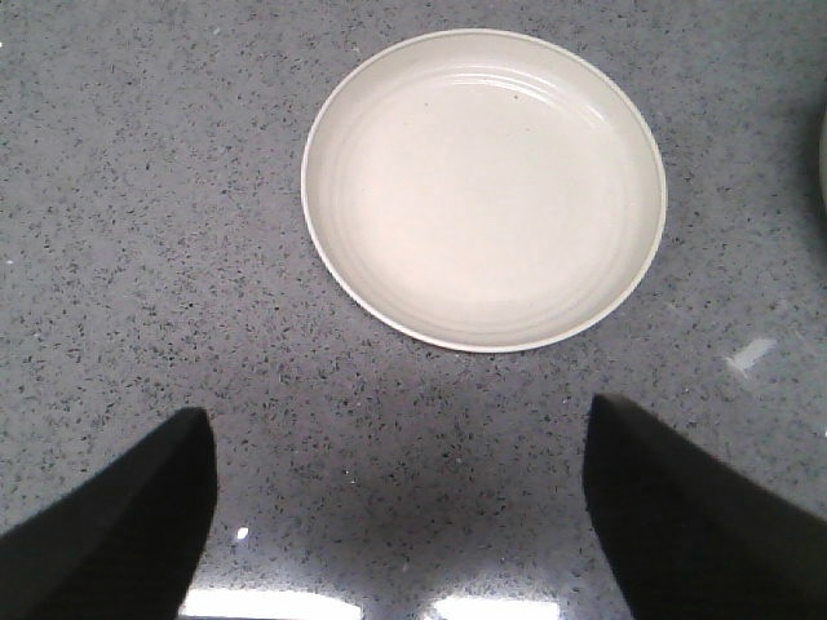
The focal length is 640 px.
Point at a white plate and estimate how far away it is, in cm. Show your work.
Location: (483, 181)
Endpoints: (303, 190), (666, 190)
Size in pixels = 666 - 303 = 363 px
Actual size ≈ 19.3 cm
Depth = focal length × actual size / size in pixels = 640 × 19.3 / 363 = 34.0 cm
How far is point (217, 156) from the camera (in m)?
0.382
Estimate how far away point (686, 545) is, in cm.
8.5
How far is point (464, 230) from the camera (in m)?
0.356
